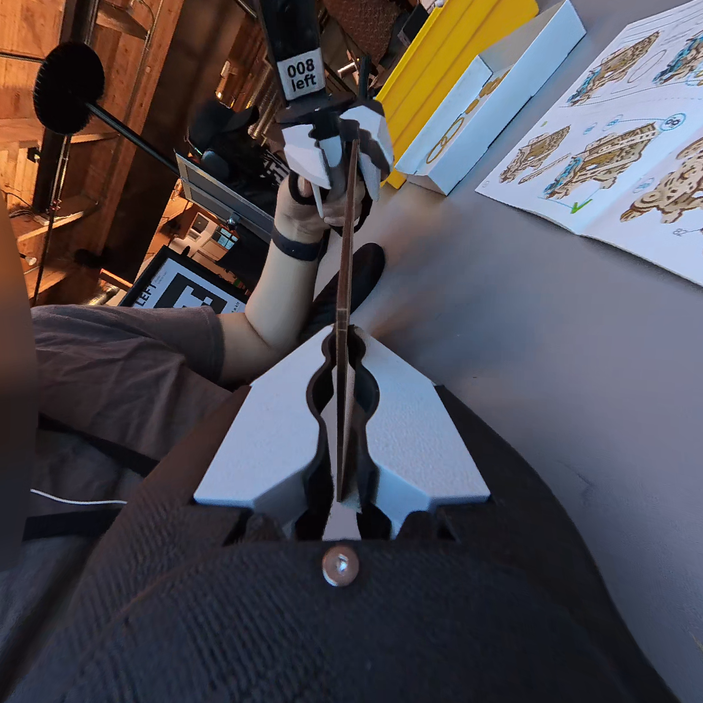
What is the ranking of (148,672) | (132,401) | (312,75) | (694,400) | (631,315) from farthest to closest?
(132,401) > (312,75) > (631,315) > (694,400) > (148,672)

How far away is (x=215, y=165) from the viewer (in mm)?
874

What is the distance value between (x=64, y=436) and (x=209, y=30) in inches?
225.10

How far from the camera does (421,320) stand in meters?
0.255

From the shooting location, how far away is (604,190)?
16.7cm

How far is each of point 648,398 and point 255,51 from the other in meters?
6.743

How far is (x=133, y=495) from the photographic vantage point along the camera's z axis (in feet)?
0.210

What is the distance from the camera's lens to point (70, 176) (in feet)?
13.740

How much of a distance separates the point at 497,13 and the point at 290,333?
497 mm

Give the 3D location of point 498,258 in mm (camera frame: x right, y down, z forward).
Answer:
(103, -64, 216)

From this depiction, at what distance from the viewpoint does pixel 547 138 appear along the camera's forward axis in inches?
9.57

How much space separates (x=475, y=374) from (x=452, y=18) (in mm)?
496

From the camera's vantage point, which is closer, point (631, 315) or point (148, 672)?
point (148, 672)

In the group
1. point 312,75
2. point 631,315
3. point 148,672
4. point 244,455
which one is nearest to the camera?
point 148,672

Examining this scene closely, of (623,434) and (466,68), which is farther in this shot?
(466,68)

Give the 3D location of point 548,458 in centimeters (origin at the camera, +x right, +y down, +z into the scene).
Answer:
(8.0, 4.4, 12.5)

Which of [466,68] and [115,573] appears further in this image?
[466,68]

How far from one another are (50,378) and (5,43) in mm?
4500

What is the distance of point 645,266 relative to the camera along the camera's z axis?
135 mm

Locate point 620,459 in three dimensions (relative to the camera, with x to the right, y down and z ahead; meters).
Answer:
(0.093, 0.038, 0.107)

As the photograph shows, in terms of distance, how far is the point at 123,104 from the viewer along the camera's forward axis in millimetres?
4035

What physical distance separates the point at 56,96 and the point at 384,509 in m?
2.170

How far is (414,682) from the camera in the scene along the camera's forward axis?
0.039 metres
